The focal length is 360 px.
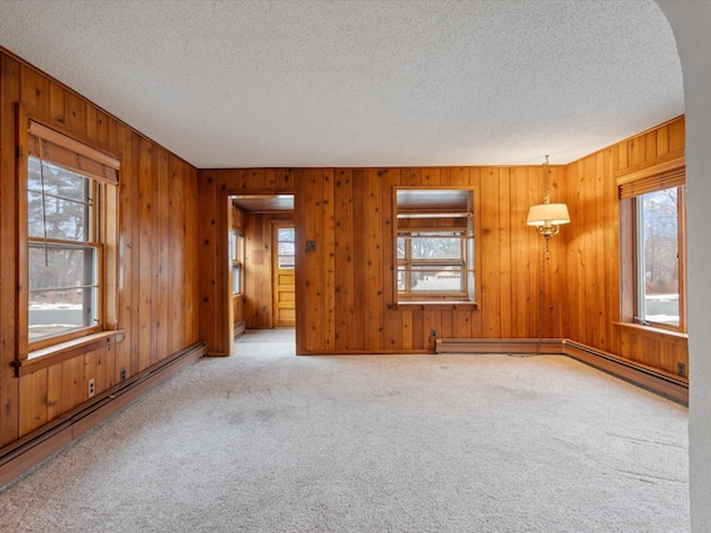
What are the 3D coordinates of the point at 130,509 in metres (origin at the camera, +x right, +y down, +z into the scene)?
(-1.04, 1.13, 1.65)

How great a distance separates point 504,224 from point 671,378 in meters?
2.21

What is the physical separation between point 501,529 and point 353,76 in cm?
252

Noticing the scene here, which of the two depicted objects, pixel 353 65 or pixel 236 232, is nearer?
pixel 353 65

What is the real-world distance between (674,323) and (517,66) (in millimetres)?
2800

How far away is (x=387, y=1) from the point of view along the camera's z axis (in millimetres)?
1673

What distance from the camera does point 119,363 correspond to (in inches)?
115

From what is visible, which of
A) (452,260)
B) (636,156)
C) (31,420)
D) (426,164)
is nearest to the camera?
(31,420)

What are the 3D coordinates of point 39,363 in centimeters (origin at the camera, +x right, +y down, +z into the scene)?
(-188, 58, 208)

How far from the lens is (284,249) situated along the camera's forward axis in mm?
6984

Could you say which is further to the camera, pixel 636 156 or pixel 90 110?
pixel 636 156

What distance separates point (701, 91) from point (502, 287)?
13.0ft

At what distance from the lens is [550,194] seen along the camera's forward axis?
456 cm

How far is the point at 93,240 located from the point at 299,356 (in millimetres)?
2537

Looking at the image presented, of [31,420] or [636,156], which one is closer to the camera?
[31,420]

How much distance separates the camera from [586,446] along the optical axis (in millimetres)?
2320

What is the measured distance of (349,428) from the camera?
8.17ft

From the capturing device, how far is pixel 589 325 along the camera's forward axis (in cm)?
422

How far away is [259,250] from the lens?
688 centimetres

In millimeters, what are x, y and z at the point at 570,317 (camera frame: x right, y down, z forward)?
(2581, 618, 4519)

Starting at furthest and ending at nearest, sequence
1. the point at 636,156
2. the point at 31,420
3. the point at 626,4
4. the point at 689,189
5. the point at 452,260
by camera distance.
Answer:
the point at 452,260
the point at 636,156
the point at 31,420
the point at 626,4
the point at 689,189

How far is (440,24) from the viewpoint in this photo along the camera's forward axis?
1.83 m

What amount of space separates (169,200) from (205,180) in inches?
31.7
